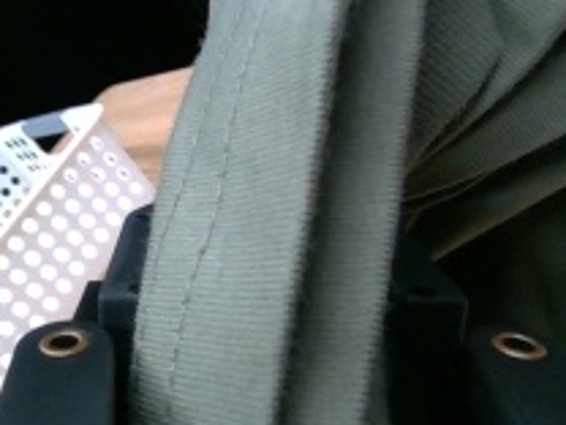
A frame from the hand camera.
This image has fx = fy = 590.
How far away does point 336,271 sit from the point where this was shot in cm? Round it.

7

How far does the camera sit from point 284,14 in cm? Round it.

7

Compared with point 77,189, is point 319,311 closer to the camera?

Yes

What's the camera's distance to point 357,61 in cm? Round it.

7

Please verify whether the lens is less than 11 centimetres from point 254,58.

Yes

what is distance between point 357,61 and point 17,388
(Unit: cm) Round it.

6

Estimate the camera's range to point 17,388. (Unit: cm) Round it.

6

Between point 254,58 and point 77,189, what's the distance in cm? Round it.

34

